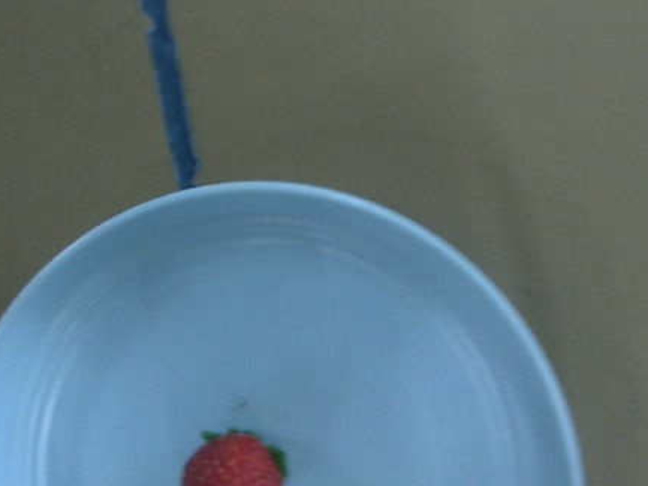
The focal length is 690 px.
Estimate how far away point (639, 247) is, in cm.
23.1
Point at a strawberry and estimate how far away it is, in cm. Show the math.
Location: (234, 474)
Edges: (184, 471), (285, 471)
Span in the image = 285 − 184 = 101 px
True span ≈ 3.4 cm
Distance from the camera = focal length × true span / span in the image = 690 × 3.4 / 101 = 23.2 cm
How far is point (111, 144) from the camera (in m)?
0.25
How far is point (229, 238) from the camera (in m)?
0.23
